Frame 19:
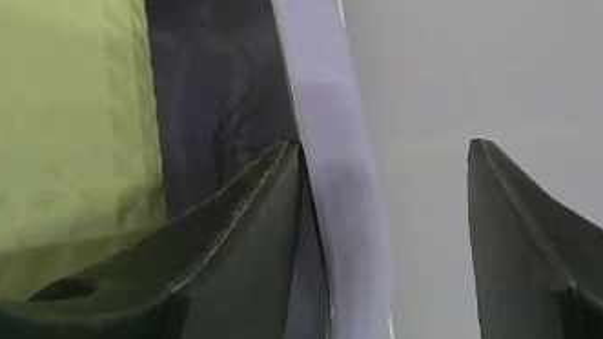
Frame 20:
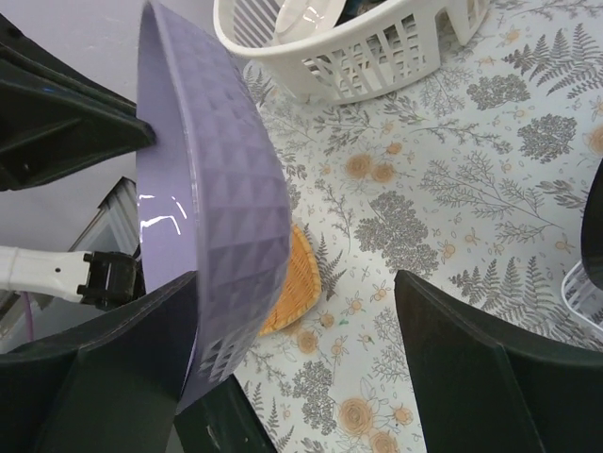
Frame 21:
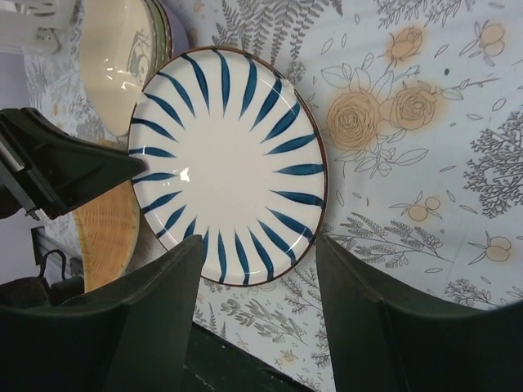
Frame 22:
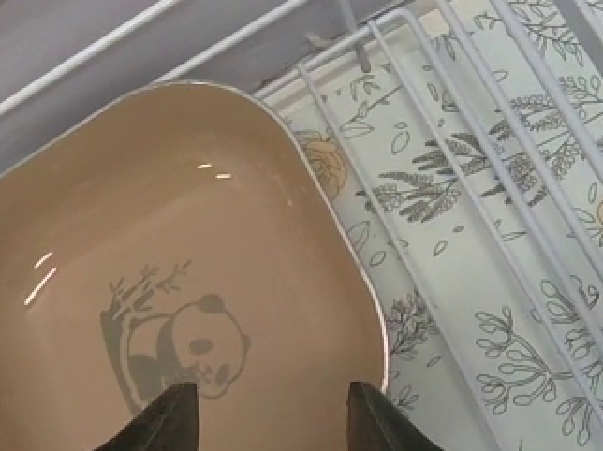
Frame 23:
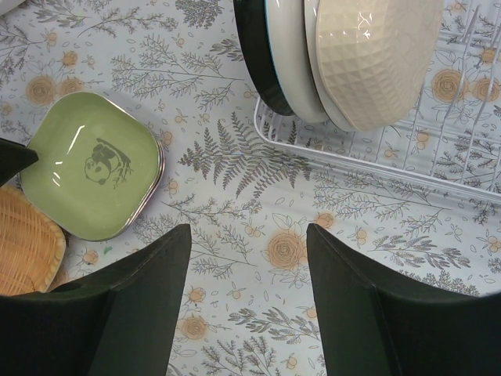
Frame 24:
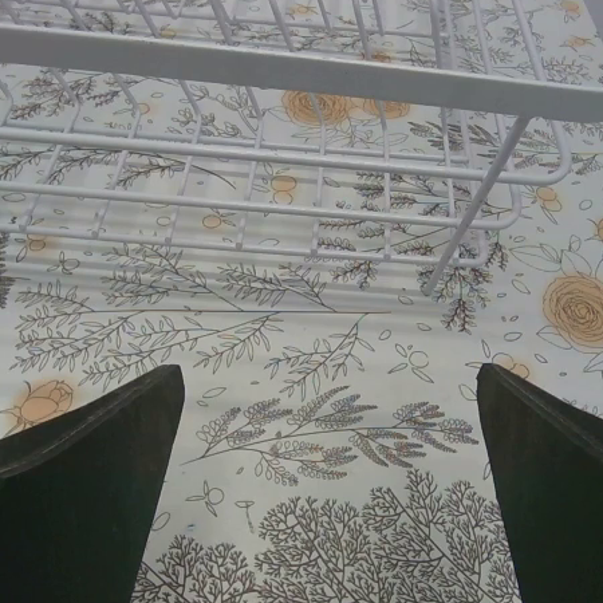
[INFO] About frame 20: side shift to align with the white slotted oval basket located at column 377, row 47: right 0.093 m
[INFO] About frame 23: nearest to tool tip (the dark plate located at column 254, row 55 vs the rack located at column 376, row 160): the dark plate
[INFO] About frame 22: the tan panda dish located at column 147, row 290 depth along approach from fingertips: 0.093 m
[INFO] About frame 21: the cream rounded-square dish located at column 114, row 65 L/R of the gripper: left
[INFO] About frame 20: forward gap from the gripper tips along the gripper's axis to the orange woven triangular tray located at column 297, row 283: 0.183 m
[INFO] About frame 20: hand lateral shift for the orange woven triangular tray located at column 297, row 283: left 0.006 m
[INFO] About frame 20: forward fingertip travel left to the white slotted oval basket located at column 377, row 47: 0.387 m
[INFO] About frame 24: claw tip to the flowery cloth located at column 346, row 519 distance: 0.069 m
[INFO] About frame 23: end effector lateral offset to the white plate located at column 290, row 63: right 0.028 m
